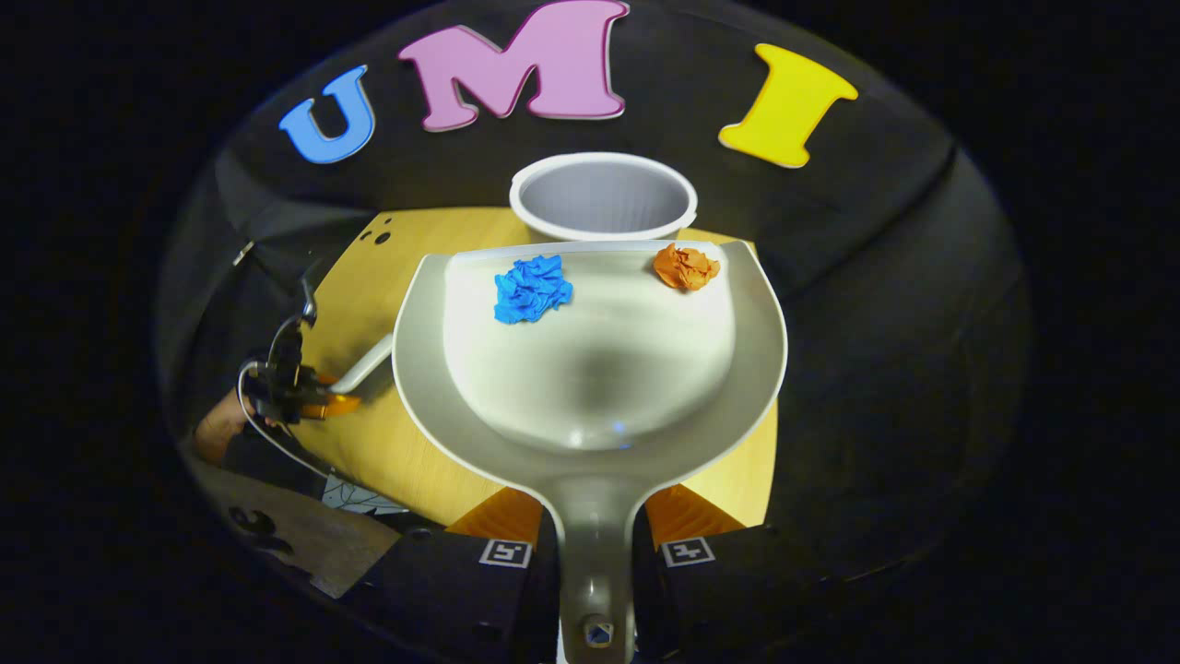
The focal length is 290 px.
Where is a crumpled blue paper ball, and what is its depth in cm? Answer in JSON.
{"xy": [532, 288], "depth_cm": 17.0}
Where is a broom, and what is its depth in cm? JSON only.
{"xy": [361, 369], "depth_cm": 34.1}
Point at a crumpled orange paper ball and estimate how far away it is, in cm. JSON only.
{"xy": [686, 266], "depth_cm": 16.4}
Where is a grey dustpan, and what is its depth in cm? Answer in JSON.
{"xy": [590, 387], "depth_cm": 16.0}
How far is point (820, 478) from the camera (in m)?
0.337
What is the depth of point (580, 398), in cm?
15.7
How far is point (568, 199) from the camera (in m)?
0.417
